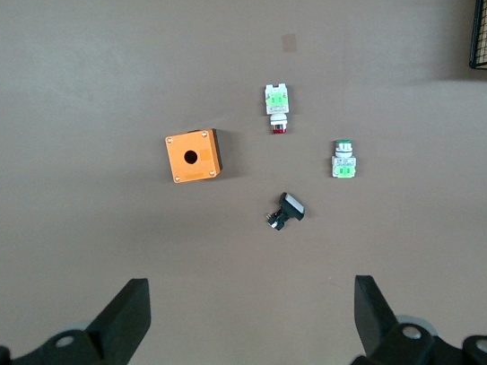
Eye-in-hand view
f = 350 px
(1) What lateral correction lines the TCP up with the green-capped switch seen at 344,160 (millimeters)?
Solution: Right 126 millimeters
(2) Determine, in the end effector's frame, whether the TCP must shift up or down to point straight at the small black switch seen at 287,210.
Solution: Down
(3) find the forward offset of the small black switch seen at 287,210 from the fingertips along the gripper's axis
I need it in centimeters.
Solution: ~43.2 centimeters
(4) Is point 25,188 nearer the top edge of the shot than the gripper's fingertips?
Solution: Yes
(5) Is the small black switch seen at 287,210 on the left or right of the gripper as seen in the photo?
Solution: Right
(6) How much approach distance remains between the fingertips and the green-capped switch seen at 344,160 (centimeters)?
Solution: ~43.1 centimeters
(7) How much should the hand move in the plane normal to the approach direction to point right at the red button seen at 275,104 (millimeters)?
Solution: Right 9 millimeters, up 107 millimeters
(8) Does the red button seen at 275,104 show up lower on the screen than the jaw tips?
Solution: No
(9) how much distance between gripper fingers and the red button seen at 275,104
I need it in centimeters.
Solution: ~44.3 centimeters
